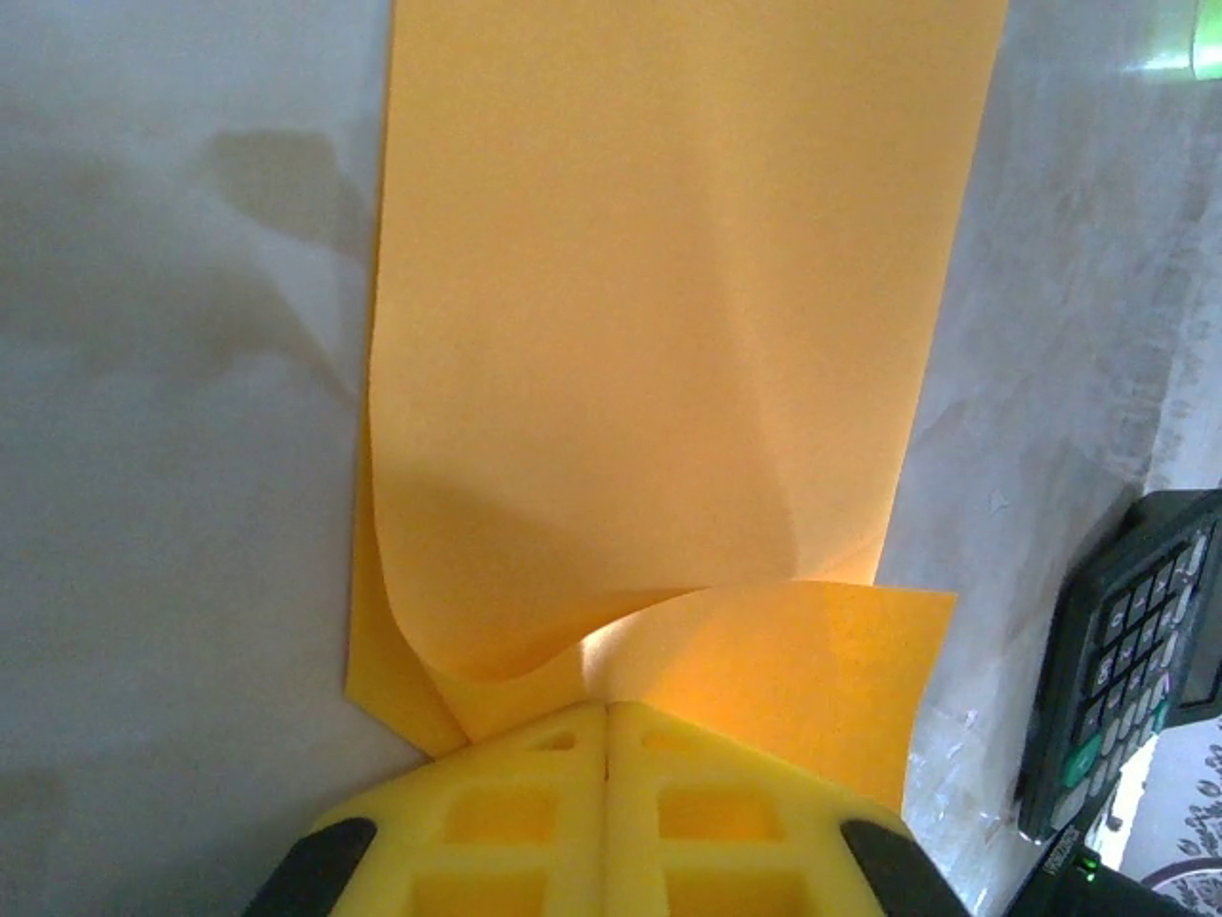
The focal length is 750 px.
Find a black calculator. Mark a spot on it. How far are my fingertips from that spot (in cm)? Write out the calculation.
Where the fingertips would meet: pixel (604, 739), depth ~ 9.4 cm
Black calculator: pixel (1135, 602), depth ~ 25.7 cm
Ahead = object depth - fingertip depth = 25.7 - 9.4 = 16.3 cm
Right of the fingertips ~ 18.5 cm
Down from the fingertips ~ 1.3 cm
Total distance = sqrt(ahead**2 + right**2 + down**2) = sqrt(16.3**2 + 18.5**2 + 1.3**2) = 24.7 cm
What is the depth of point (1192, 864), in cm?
60.5
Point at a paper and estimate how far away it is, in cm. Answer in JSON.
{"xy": [669, 214], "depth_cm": 8.0}
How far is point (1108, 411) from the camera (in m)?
0.238
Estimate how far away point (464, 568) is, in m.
0.073
